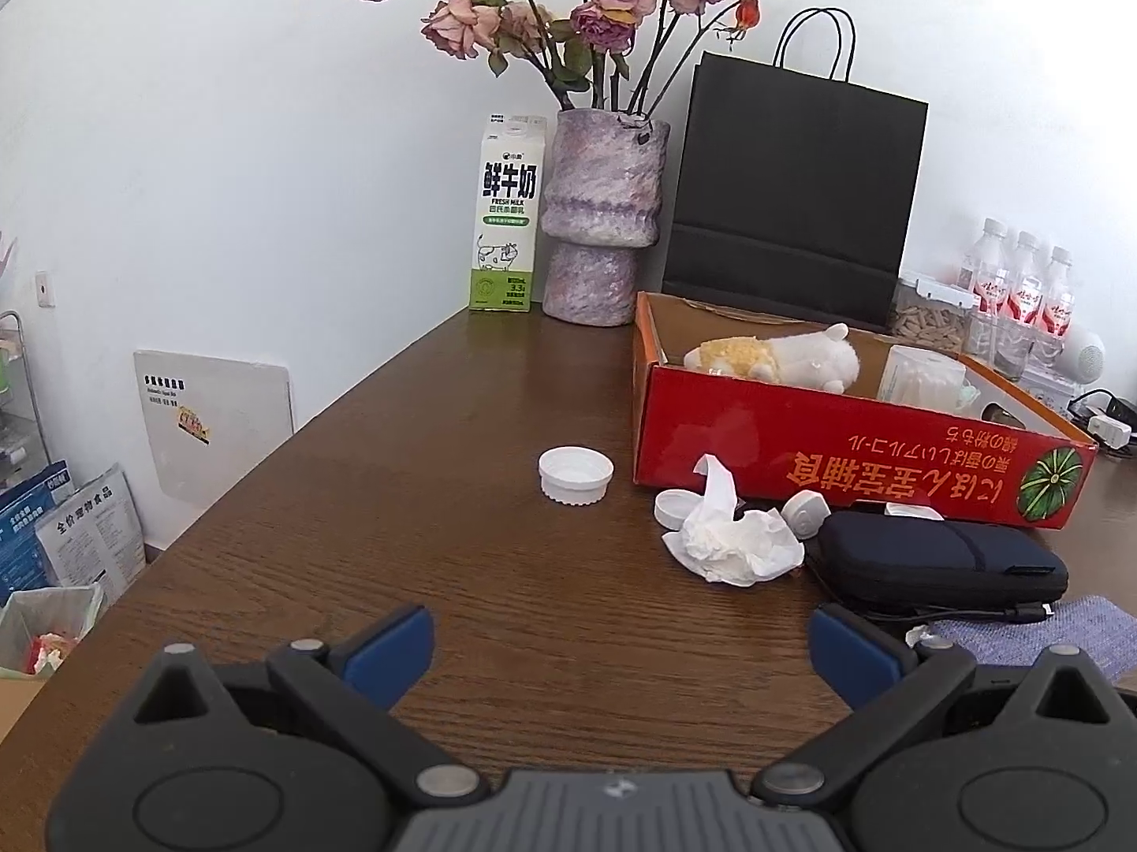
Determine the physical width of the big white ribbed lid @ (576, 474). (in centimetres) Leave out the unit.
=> 4.0
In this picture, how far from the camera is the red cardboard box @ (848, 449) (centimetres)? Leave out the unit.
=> 31.7
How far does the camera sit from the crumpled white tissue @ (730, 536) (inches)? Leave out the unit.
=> 10.7
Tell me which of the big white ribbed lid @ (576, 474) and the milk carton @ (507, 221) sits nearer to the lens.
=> big white ribbed lid
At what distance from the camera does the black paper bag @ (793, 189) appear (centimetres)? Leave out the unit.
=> 55.8
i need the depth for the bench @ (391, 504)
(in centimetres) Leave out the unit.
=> 29.8
